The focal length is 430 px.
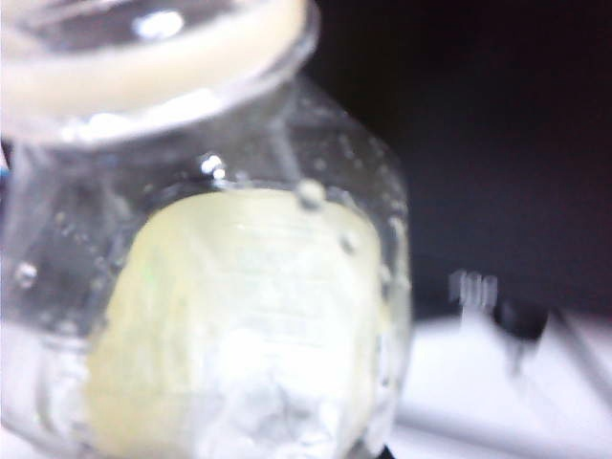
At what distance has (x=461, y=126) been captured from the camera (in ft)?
0.58

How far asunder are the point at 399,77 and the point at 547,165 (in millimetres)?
71

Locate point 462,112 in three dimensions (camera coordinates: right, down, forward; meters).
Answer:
(0.059, -0.046, 0.172)

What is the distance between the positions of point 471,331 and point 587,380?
0.08 metres

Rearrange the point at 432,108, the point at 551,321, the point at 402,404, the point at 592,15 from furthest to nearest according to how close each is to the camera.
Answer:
the point at 551,321 > the point at 402,404 > the point at 432,108 > the point at 592,15

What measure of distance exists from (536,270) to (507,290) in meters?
0.02

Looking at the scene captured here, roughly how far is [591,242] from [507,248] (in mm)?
35

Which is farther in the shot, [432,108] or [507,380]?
[507,380]

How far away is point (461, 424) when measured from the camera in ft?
0.87

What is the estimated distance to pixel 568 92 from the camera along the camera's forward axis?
0.520ft

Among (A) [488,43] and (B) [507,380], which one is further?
(B) [507,380]

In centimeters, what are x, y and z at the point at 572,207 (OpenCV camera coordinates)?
(11.2, -0.9, 18.7)

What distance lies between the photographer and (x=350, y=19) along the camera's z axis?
15.9 centimetres

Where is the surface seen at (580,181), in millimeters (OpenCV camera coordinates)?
(110, -19, 179)

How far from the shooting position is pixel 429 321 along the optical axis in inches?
12.18

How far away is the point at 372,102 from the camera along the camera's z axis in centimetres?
17.7

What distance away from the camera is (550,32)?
0.15m

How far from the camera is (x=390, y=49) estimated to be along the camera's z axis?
16.3cm

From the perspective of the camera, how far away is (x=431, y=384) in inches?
11.24

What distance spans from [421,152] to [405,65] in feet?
0.12

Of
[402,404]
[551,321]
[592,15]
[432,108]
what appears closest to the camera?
[592,15]

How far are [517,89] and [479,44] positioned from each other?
23 millimetres
